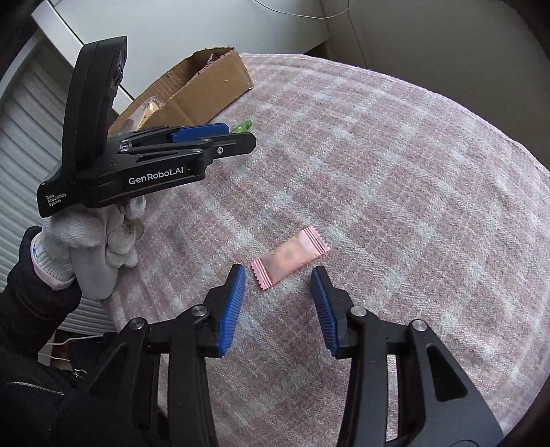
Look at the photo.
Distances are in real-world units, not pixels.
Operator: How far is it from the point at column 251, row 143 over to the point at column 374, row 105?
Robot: ~12.4 centimeters
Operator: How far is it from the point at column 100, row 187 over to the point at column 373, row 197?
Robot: ~16.9 centimeters
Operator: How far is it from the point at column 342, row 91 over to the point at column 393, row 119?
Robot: ~6.8 centimeters
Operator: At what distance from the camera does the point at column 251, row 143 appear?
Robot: ~17.3 centimeters
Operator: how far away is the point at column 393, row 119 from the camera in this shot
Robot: ~15.3 centimeters
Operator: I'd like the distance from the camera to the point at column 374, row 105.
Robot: ~16.7 centimeters
